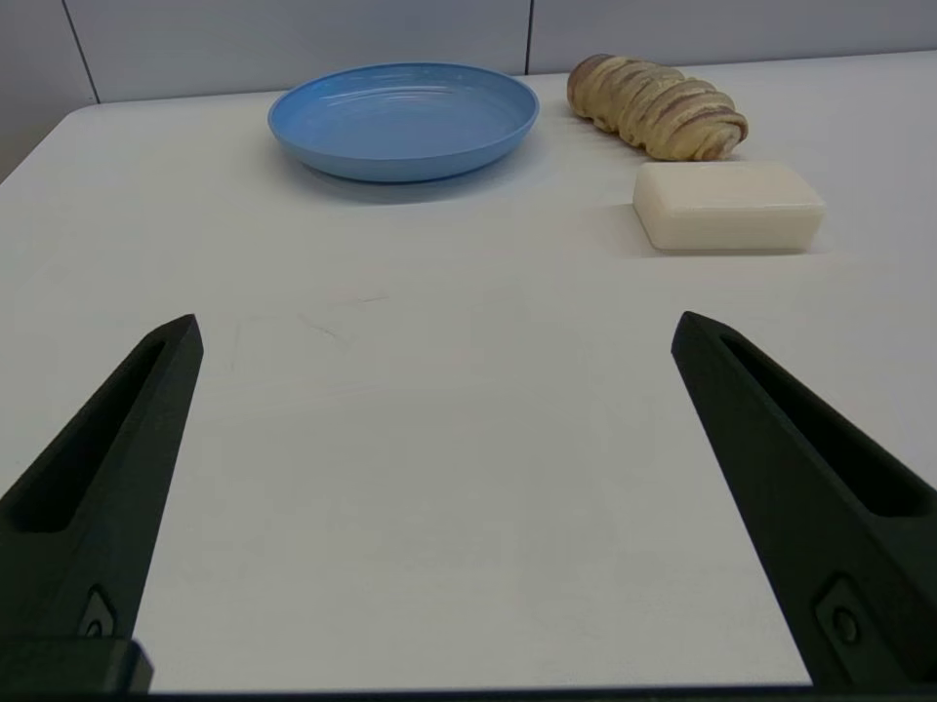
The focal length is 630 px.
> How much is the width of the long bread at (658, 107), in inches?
2.4 in
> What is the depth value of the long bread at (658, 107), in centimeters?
42.5 cm
